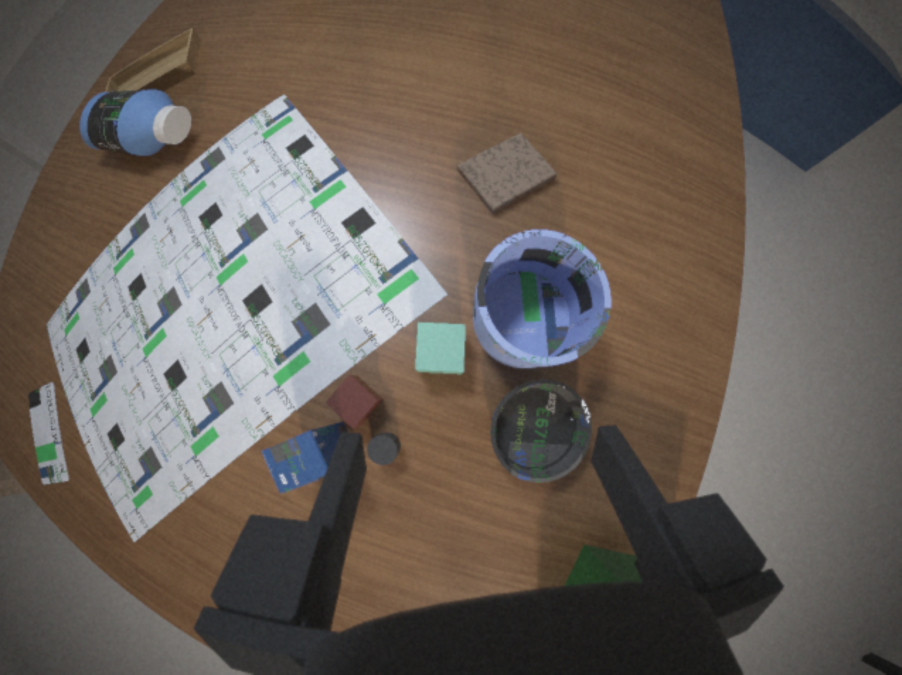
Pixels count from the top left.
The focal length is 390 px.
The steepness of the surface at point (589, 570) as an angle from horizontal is 90 degrees.
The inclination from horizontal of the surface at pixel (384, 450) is 0 degrees.
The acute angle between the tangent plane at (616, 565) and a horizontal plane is 90 degrees.
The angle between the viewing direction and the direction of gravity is 8 degrees.
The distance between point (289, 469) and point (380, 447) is 5 cm.
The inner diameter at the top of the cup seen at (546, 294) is 6 cm.
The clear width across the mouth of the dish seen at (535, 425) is 5 cm.
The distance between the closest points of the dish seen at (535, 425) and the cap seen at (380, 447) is 5 cm.
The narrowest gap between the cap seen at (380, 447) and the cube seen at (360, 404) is 1 cm.
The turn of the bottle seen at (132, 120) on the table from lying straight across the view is 19 degrees.
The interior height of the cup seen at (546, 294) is 5 cm.
